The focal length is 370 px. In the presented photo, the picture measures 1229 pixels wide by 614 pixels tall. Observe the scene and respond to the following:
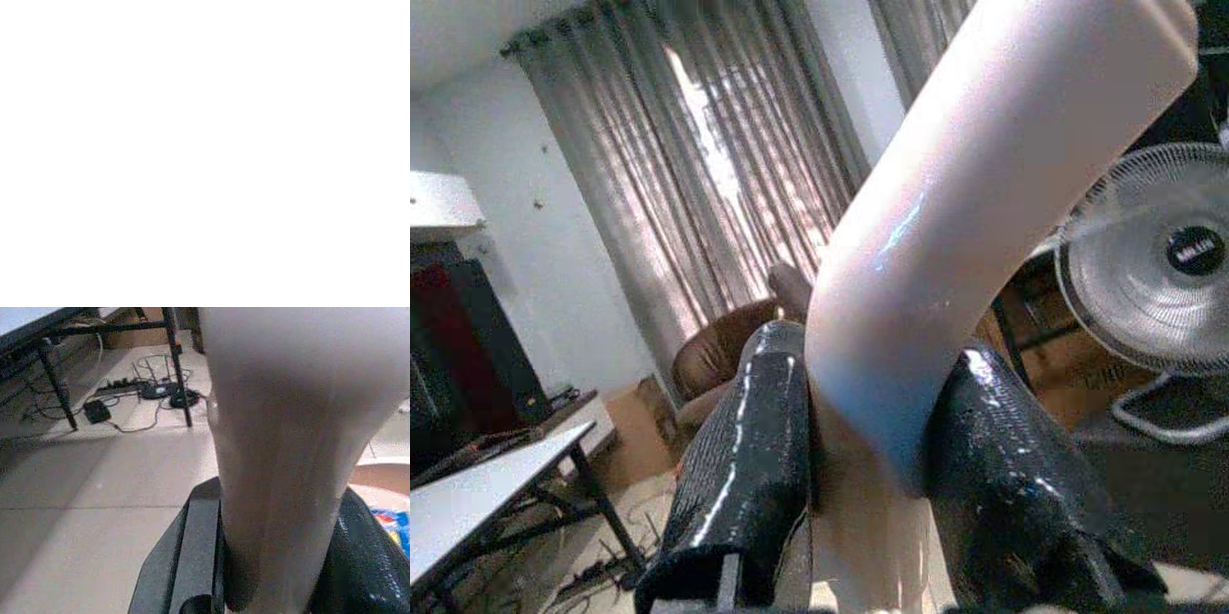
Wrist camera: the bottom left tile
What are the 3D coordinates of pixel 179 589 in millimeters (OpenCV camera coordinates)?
(-4, 21, 61)

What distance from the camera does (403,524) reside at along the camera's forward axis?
0.534 meters

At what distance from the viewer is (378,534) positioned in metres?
0.072

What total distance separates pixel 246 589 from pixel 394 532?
54.1cm

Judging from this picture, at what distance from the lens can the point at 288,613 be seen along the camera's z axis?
0.074m

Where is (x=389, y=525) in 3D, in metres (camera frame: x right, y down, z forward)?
(0.278, 0.099, 0.537)

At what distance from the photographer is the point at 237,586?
70 mm

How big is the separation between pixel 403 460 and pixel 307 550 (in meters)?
0.559

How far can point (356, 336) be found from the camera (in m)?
0.053

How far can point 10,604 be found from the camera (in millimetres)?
971

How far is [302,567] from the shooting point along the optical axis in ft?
0.204

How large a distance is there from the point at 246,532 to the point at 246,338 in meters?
0.031

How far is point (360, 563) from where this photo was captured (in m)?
0.062

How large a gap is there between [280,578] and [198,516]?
2.0 centimetres

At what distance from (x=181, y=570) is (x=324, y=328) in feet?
0.147

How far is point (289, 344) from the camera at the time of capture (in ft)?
0.174

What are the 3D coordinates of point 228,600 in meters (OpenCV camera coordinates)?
(0.005, 0.028, 0.075)
